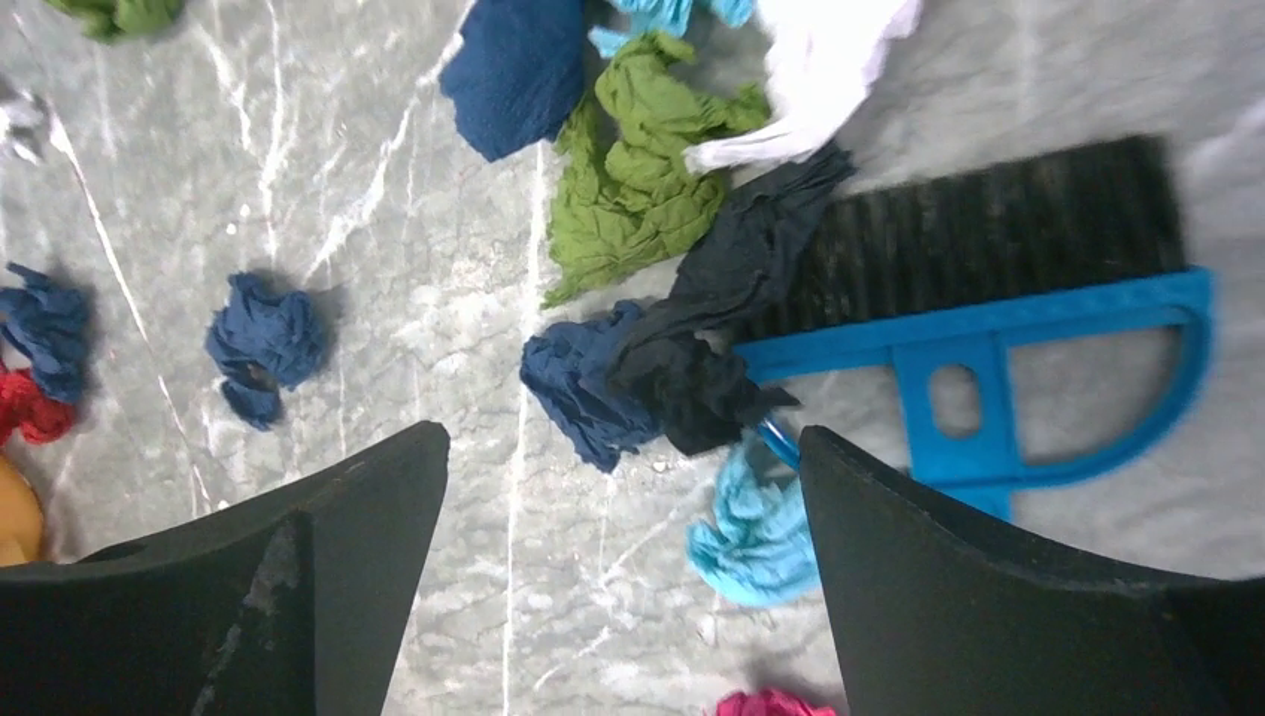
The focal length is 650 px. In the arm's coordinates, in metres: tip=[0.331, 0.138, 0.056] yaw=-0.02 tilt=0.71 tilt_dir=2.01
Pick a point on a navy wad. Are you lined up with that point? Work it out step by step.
Navy wad: pixel (585, 379)
Spot straight below the gripper: (648, 411)
Error right in the image ~ -0.021 m
Error up in the image ~ 0.006 m
Image right, in the arm's axes = (cos(yaw), sin(yaw)) = (cos(-0.02), sin(-0.02)) = (1.000, -0.020)
Image up, in the arm's axes = (-sin(yaw), cos(yaw)) = (0.020, 1.000)
Move = error right * image right + error up * image up = -0.021 * (1.000, -0.020) + 0.006 * (0.020, 1.000) = (-0.021, 0.006) m
Goal = tip + move = (0.331, 0.138) + (-0.021, 0.006) = (0.310, 0.144) m
Distance to move = sqrt((-0.021)**2 + 0.006**2) = 0.022 m
Lined up (within 0.02 m)? 0.022 >= 0.02, so no
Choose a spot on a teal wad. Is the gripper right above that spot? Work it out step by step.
Teal wad: pixel (754, 539)
Spot straight below the gripper: (648, 411)
Error right in the image ~ 0.027 m
Error up in the image ~ -0.034 m
Image right, in the arm's axes = (cos(yaw), sin(yaw)) = (cos(-0.02), sin(-0.02)) = (1.000, -0.020)
Image up, in the arm's axes = (-sin(yaw), cos(yaw)) = (0.020, 1.000)
Move = error right * image right + error up * image up = 0.027 * (1.000, -0.020) + (-0.034) * (0.020, 1.000) = (0.026, -0.035) m
Goal = tip + move = (0.331, 0.138) + (0.026, -0.035) = (0.357, 0.103) m
Distance to move = sqrt(0.026**2 + (-0.035)**2) = 0.044 m
Lined up (within 0.02 m)? 0.044 >= 0.02, so no
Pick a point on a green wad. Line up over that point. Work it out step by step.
Green wad: pixel (642, 164)
Spot straight below the gripper: (648, 411)
Error right in the image ~ -0.005 m
Error up in the image ~ 0.062 m
Image right, in the arm's axes = (cos(yaw), sin(yaw)) = (cos(-0.02), sin(-0.02)) = (1.000, -0.020)
Image up, in the arm's axes = (-sin(yaw), cos(yaw)) = (0.020, 1.000)
Move = error right * image right + error up * image up = -0.005 * (1.000, -0.020) + 0.062 * (0.020, 1.000) = (-0.004, 0.062) m
Goal = tip + move = (0.331, 0.138) + (-0.004, 0.062) = (0.327, 0.200) m
Distance to move = sqrt((-0.004)**2 + 0.062**2) = 0.062 m
Lined up already (within 0.02 m)? 0.062 >= 0.02, so no
